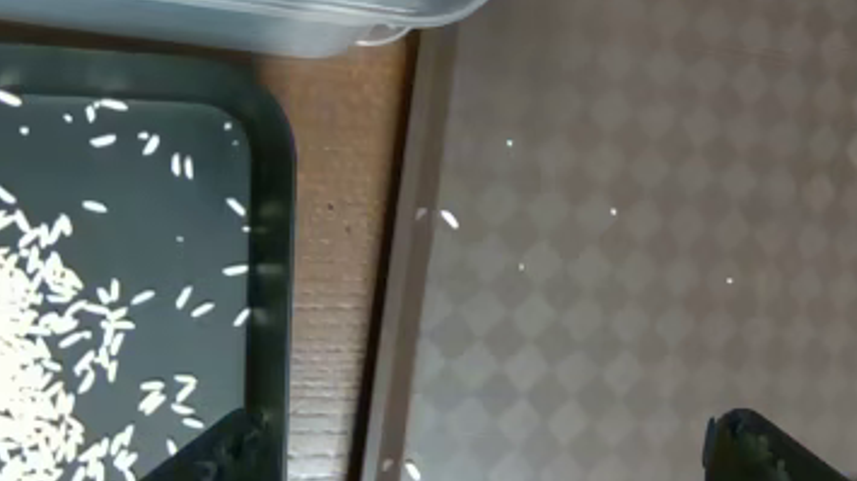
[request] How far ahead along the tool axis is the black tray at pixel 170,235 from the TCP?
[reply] About 12.2 cm along the axis.
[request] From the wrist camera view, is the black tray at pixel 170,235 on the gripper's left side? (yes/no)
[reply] Yes.
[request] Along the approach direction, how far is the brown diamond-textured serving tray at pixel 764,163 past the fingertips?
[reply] Looks like 18.6 cm.
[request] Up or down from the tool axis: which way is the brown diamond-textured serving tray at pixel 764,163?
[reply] The gripper should go down.
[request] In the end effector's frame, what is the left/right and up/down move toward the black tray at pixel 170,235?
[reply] It's 9.1 cm to the left and 4.2 cm down in the gripper's frame.
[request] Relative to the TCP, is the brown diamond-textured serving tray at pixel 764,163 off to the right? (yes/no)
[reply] Yes.
